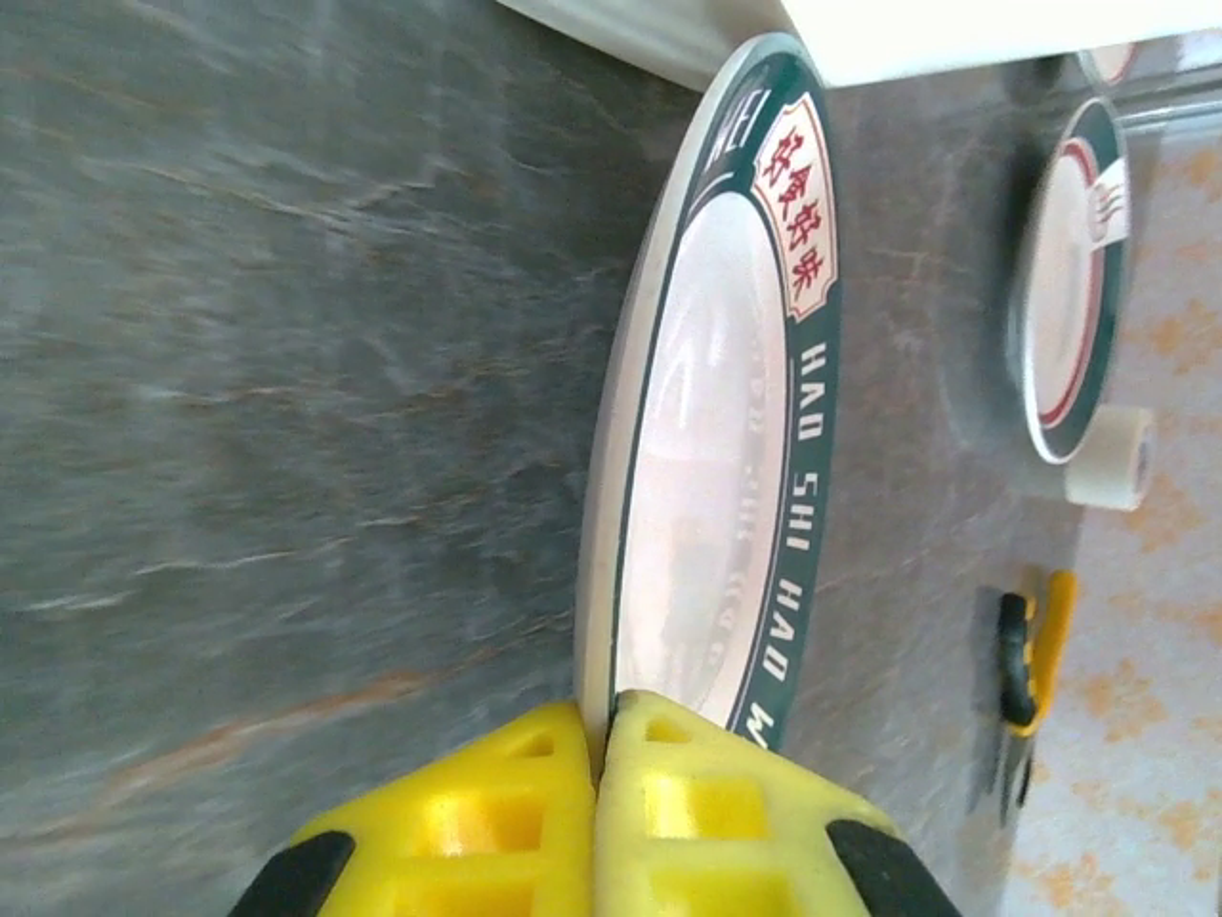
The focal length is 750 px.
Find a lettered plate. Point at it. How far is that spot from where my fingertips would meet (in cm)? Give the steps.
Where the fingertips would meet: at (611, 738), depth: about 9.4 cm
Lettered plate: at (1066, 304), depth: about 41.3 cm
Ahead = object depth - fingertip depth = 41.3 - 9.4 = 31.9 cm
Right of the fingertips: about 25.7 cm
Down from the fingertips: about -12.1 cm
Total distance = sqrt(ahead^2 + right^2 + down^2) = sqrt(31.9^2 + 25.7^2 + (-12.1)^2) = 42.7 cm
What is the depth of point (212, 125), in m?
0.108
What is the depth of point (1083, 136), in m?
0.369
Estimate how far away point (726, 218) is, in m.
0.157
